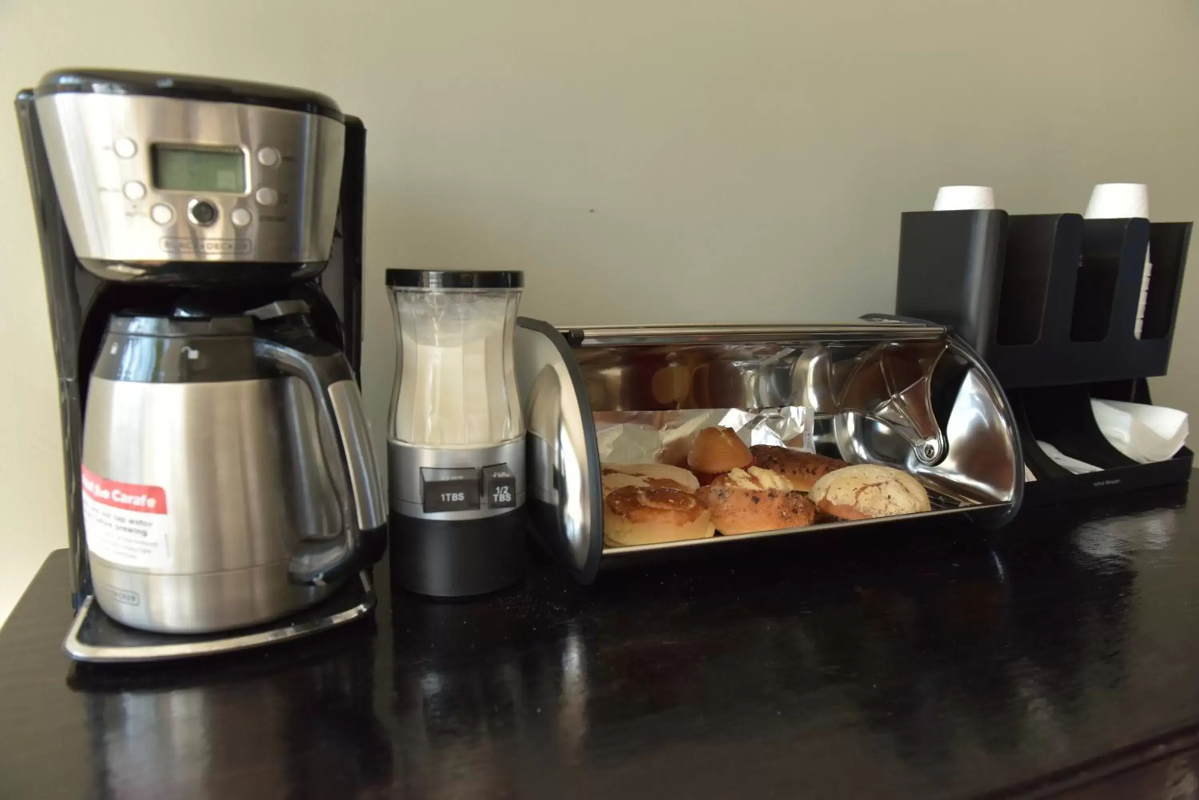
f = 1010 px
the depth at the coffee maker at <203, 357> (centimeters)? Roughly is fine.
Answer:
About 57 centimeters.
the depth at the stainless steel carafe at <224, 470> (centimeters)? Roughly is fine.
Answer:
About 58 centimeters.
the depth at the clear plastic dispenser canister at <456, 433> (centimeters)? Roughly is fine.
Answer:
About 66 centimeters.
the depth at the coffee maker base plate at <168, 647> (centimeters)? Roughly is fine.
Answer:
About 59 centimeters.
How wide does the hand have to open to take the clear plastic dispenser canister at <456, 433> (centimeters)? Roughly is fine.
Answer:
About 9 centimeters.
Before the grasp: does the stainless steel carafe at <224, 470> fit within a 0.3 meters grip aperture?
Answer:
Yes.
